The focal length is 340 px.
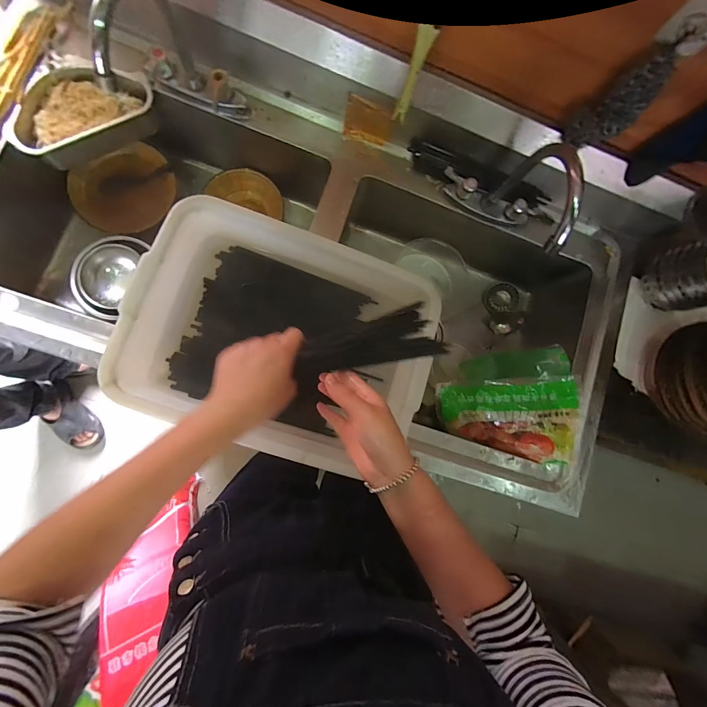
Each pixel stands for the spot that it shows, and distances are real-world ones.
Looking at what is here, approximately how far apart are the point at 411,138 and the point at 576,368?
1.724 feet

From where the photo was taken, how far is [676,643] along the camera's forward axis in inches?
47.63

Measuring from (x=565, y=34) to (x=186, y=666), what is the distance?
75.8 centimetres

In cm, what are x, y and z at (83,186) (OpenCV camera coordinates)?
(-54.0, -33.3, 68.1)

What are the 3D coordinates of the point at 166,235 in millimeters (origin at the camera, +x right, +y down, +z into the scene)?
(-250, -158, 457)

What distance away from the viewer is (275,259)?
21.86 inches

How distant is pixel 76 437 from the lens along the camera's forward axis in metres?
1.100

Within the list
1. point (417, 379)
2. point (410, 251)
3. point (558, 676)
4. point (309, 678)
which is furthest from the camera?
point (410, 251)

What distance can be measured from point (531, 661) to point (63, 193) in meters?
1.005

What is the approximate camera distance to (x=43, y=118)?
552 mm

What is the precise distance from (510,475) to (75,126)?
921 mm

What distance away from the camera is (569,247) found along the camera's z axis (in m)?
0.697

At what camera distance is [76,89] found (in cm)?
55.5

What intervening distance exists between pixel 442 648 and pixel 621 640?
1.732m

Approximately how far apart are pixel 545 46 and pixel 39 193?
2.838 ft

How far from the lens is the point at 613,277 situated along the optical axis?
2.176ft

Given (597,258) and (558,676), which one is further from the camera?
(597,258)

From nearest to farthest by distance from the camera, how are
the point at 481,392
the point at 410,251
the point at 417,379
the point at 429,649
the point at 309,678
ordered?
the point at 309,678
the point at 429,649
the point at 417,379
the point at 481,392
the point at 410,251

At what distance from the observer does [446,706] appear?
0.628 ft

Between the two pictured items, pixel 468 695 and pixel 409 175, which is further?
pixel 409 175

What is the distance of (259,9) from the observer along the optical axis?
53.1 centimetres

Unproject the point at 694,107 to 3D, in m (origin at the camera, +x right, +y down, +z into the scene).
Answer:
(0.456, -0.328, 0.456)
